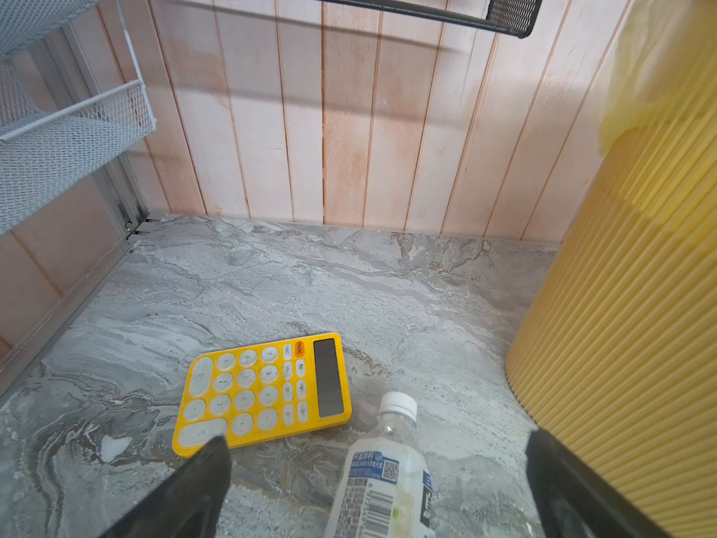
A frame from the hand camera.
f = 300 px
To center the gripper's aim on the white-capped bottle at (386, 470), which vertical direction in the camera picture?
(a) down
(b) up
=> (a)
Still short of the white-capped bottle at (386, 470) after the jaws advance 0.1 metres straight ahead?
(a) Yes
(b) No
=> (b)
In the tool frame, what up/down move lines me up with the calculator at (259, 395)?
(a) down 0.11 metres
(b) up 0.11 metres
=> (a)
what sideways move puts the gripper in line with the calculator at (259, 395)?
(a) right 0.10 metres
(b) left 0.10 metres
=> (b)
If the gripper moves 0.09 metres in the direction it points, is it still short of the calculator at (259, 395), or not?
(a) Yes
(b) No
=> (a)
